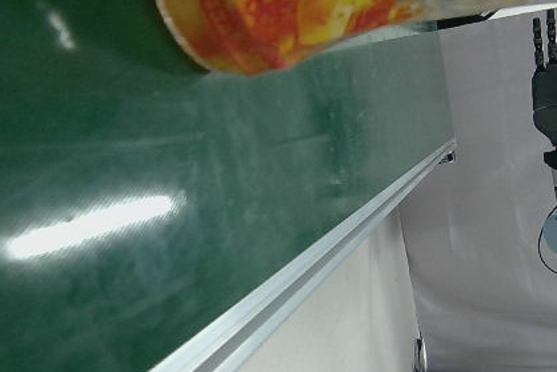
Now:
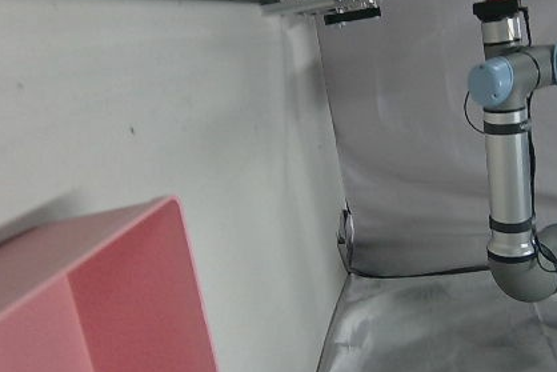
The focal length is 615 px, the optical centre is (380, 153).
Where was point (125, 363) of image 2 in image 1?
out of view
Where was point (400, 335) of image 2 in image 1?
out of view
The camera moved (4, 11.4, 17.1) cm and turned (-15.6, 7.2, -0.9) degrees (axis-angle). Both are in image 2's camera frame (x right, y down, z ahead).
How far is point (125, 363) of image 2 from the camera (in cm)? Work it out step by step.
Same point in image 1: out of view, so can't triangulate
Depth: about 47.7 cm
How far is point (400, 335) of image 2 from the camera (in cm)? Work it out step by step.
Same point in image 1: out of view, so can't triangulate
Depth: about 119.6 cm
